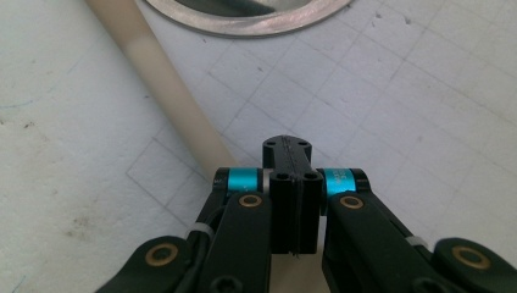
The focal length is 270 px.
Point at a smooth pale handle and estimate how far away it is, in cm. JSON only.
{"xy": [194, 127], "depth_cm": 11.9}
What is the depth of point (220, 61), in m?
0.127
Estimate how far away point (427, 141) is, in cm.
11.5
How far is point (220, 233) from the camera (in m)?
0.057
